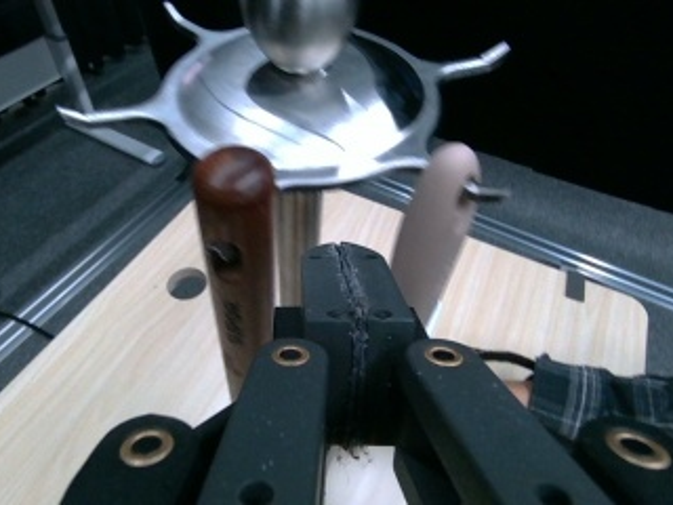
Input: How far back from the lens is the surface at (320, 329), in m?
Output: ~0.08 metres
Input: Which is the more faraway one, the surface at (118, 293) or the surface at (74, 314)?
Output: the surface at (74, 314)
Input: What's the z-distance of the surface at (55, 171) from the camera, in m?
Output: ~1.63 metres
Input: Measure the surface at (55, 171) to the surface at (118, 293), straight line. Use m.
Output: ~1.38 metres
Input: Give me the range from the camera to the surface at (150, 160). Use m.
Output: ~1.66 metres
